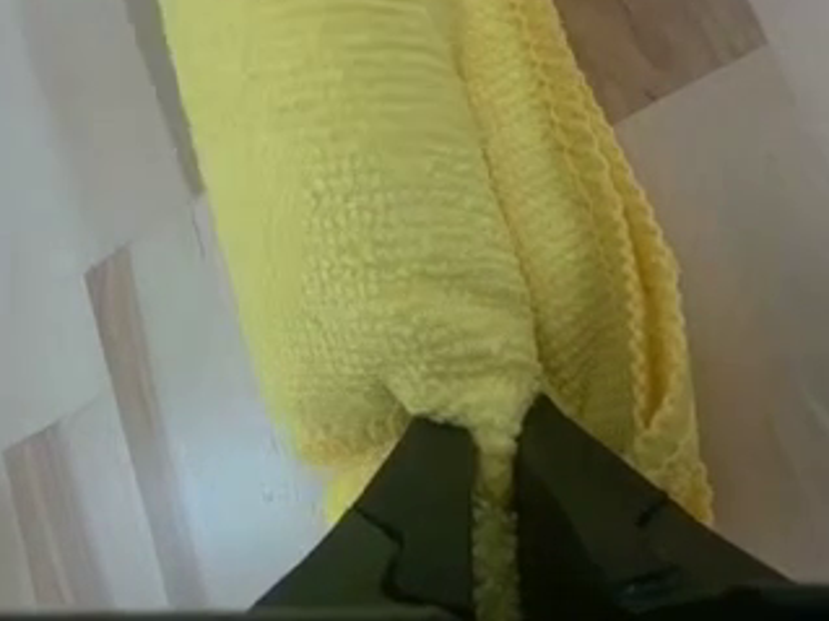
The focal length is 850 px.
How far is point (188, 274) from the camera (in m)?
0.163
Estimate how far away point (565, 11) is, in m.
0.121
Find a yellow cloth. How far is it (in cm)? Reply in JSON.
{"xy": [450, 261], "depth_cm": 9.9}
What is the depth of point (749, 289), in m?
0.107
